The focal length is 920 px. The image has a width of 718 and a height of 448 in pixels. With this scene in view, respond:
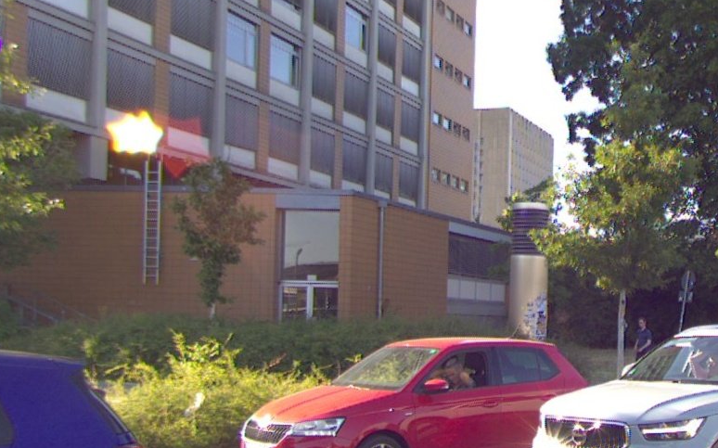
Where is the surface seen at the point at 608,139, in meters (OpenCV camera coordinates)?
(4.08, -1.36, 14.90)

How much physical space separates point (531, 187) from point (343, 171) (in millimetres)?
25677

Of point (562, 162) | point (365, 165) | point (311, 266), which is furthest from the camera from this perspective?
point (365, 165)

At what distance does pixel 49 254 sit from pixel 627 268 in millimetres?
22061

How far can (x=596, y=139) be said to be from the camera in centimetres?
1478

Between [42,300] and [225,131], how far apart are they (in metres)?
13.4

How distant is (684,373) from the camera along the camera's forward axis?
7.52 metres

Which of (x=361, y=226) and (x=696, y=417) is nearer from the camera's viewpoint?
(x=696, y=417)

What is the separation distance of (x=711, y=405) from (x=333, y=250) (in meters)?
26.0

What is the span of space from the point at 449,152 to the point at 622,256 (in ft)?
162

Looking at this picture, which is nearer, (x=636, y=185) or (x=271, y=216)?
(x=636, y=185)

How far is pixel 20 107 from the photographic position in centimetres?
3318

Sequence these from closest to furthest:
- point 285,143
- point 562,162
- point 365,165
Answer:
point 562,162
point 285,143
point 365,165

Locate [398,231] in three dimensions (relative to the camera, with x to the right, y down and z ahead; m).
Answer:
(1.35, 0.23, 30.22)

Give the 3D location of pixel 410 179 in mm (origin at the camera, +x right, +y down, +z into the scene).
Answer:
(3368, -2677, 58965)

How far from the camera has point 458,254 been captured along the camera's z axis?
34395 millimetres

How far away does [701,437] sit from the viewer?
6409 mm

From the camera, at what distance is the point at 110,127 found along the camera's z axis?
37.1m

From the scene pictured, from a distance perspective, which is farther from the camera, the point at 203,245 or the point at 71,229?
the point at 71,229

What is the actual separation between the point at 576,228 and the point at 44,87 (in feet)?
30.4

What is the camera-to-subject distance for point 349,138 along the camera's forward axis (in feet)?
172

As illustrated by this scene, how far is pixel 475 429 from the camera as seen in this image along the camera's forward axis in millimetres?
9087

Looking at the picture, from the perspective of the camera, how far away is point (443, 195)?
6278 centimetres
